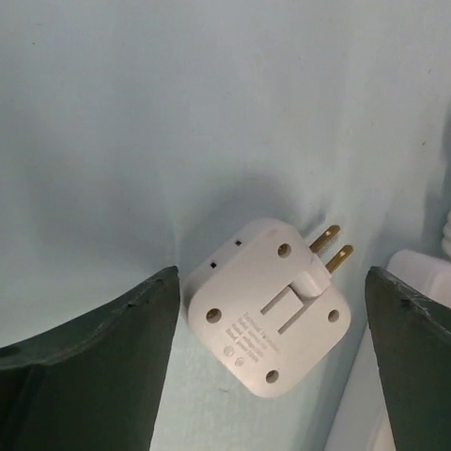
Determine whether the white plug seen at (268, 310) is within 30 millimeters of the end-effector fingertips. (yes/no)

yes

